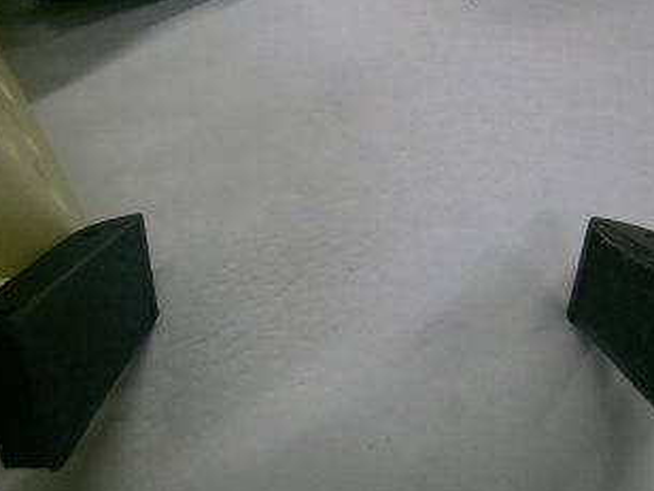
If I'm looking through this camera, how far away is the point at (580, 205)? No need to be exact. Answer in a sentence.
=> In this image, the depth of the point at (580, 205) is roughly 11 centimetres.
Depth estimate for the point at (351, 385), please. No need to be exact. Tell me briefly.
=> The point at (351, 385) is at a depth of 9 centimetres.
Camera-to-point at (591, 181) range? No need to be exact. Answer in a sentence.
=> Seen from the camera, the point at (591, 181) lies at a depth of 11 centimetres.
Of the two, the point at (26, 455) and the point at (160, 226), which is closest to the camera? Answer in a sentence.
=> Of the point at (26, 455) and the point at (160, 226), the shallower in depth is the point at (26, 455).
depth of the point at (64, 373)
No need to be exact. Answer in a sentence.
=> The range from the camera to the point at (64, 373) is 6 centimetres.
